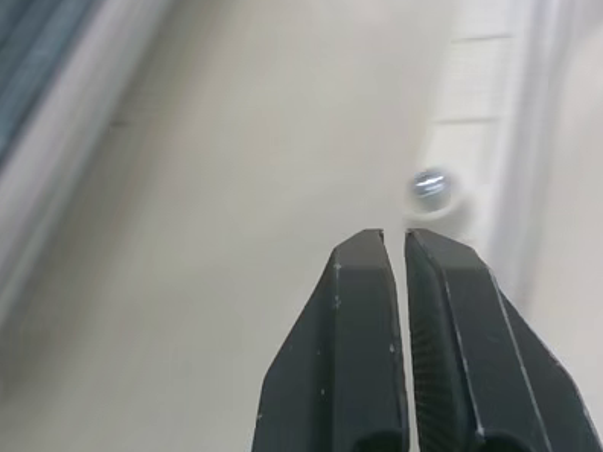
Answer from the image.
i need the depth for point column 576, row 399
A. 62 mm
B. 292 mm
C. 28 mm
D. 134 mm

A

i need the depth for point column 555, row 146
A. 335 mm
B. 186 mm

B

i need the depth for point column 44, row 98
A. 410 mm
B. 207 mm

B

